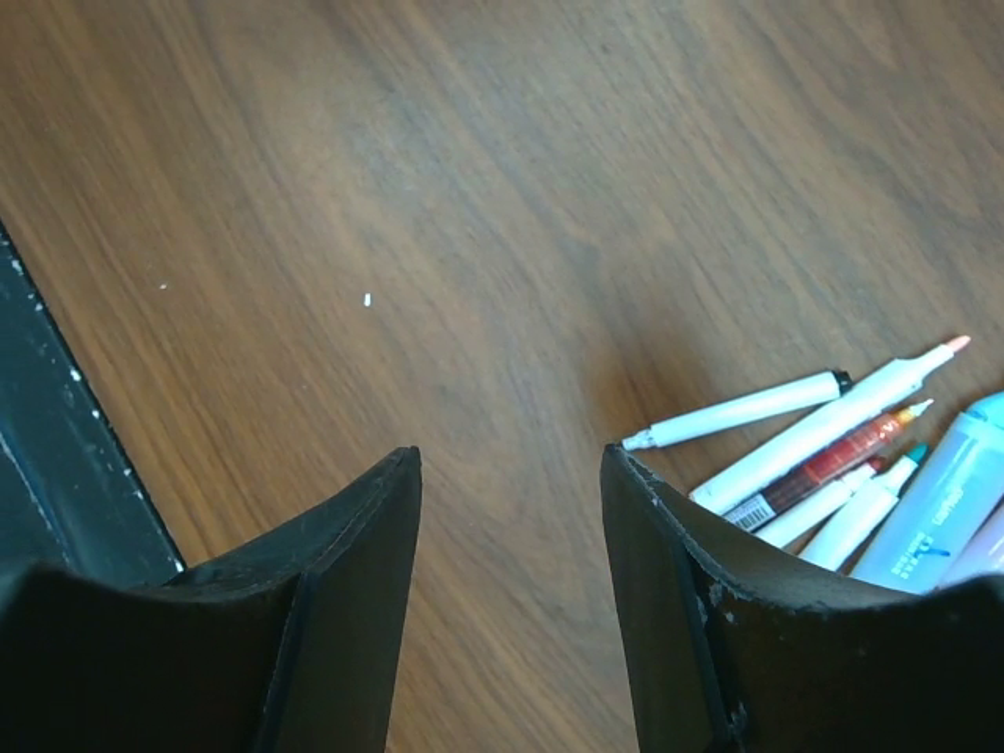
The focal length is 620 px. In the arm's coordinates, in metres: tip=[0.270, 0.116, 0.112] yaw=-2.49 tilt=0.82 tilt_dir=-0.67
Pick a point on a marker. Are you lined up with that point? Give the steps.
Marker: pixel (898, 380)
Going straight down, the gripper lands at: (578, 409)
Gap right in the image ≈ 0.112 m
Gap up in the image ≈ 0.015 m
Image right, in the arm's axes = (cos(yaw), sin(yaw)) = (cos(-2.49), sin(-2.49)) = (-0.795, -0.606)
Image up, in the arm's axes = (-sin(yaw), cos(yaw)) = (0.606, -0.795)
Move = gap right × image right + gap up × image up = 0.112 × (-0.795, -0.606) + 0.015 × (0.606, -0.795) = (-0.080, -0.080) m
Goal = tip + move = (0.270, 0.116) + (-0.080, -0.080) = (0.190, 0.036) m
Length of the move = √((-0.080)² + (-0.080)²) = 0.113 m
Lined up (within 0.02 m)? 0.113 ≥ 0.02, so no
